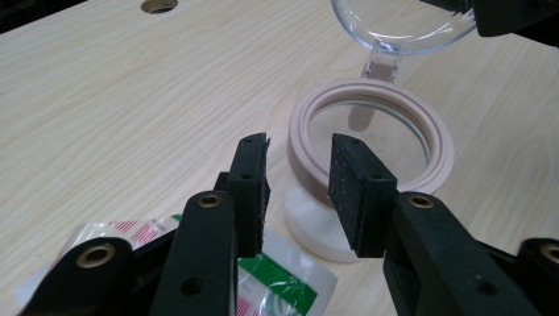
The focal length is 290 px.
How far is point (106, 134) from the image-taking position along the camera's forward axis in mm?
257

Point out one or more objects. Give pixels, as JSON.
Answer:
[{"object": "jar", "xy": [373, 141]}]

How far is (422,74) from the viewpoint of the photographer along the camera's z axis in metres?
0.31

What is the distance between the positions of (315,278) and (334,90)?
101 millimetres

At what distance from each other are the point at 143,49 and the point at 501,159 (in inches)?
15.09

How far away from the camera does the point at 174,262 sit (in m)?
0.06

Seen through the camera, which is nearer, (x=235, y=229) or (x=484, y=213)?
(x=235, y=229)

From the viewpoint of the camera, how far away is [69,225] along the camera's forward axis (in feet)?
0.68

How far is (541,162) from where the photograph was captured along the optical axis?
24.4 cm

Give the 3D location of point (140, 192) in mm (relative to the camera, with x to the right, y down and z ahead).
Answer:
(-109, 27, 224)

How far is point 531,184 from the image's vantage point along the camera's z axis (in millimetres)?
232

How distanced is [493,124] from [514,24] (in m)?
0.19

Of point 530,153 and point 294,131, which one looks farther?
point 530,153

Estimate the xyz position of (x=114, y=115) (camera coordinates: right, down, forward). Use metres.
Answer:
(-0.158, -0.041, 0.271)

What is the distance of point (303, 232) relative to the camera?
0.677 feet

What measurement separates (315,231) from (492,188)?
150 mm

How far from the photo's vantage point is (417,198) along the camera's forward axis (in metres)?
0.07
